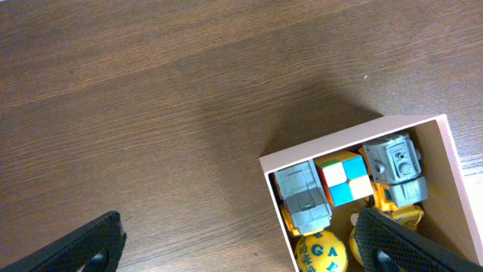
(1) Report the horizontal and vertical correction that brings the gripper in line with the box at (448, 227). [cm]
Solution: right: 23.6cm; down: 14.2cm
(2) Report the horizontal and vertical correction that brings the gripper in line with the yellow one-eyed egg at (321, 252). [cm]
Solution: right: 8.9cm; down: 16.6cm
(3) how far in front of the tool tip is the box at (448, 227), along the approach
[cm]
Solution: about 13.3cm
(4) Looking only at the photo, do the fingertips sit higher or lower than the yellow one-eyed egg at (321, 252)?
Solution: higher
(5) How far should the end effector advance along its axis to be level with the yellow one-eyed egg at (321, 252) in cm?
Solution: about 11.8cm
